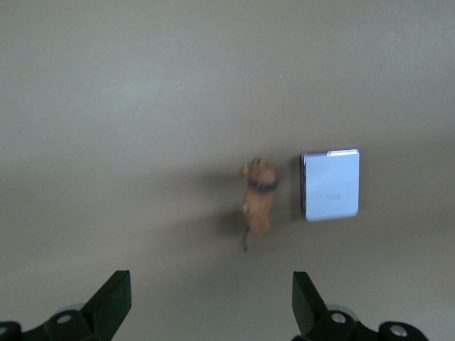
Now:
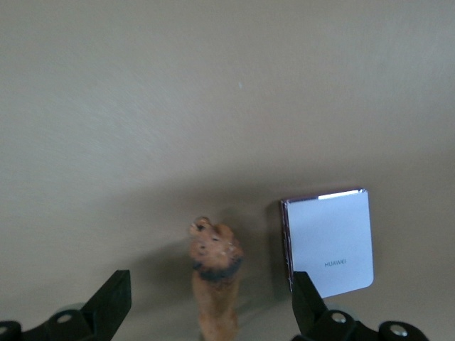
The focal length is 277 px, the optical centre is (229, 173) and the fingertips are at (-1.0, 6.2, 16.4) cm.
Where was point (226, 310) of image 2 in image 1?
[266, 212]
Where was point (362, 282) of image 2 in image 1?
[350, 212]
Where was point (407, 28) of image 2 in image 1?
[400, 39]
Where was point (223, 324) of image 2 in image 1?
[263, 220]
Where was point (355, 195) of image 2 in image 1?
[350, 155]
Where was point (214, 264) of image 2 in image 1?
[265, 182]
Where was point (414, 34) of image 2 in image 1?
[405, 44]
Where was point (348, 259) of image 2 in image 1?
[342, 196]
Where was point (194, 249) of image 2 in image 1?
[253, 174]
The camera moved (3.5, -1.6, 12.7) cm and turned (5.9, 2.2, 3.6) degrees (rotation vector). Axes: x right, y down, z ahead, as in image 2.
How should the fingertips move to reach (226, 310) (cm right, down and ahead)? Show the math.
In image 1: (266, 212)
Lens distortion: small
Corrected for the turn = (266, 212) rotated by (-5.9, -2.2, -3.6) degrees = (259, 239)
Parallax in y = 239 − 310 = -71 px
Pixels from centre = 239 − 173 = 66 px
Depth = (focal length × move down − pixels from centre × move ahead) / parallax = (277 × (-1.6) − 66 × 12.7) / (-71) = (-443.2 − 838.2) / (-71) = -1281.4 / (-71) = 18.0 cm
Right of the camera = (x − centre x) × depth / focal length = (226 − 229) × 18.0 / 277 = -0.2 cm
Down from the camera = (y − centre y) × depth / focal length = (310 − 173) × 18.0 / 277 = 8.9 cm
Offset = (right, down, depth) − fingertips = (-0.2, 8.9, 18.0) − (-1.0, 6.2, 16.4) = (0.8, 2.7, 1.6) cm
Between the fingers? no
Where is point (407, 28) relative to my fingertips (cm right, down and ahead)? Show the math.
In image 1: (400, 39)
Lens distortion: small
Corrected for the turn = (400, 39) rotated by (-5.9, -2.2, -3.6) degrees = (371, 66)
Parallax in y = 66 − 28 = 38 px
Pixels from centre = 66 − 173 = -107 px
Depth = (focal length × move down − pixels from centre × move ahead) / parallax = (277 × (-1.6) − (-107) × 12.7) / 38 = (-443.2 − (-1358.9)) / 38 = 915.7 / 38 = 24.1 cm
Right of the camera ≈ 15.7 cm
Down from the camera ≈ -12.8 cm
Offset = (right, down, depth) − fingertips = (15.7, -12.8, 24.1) − (-1.0, 6.2, 16.4) = (16.7, -19.0, 7.7) cm
Between the fingers? no
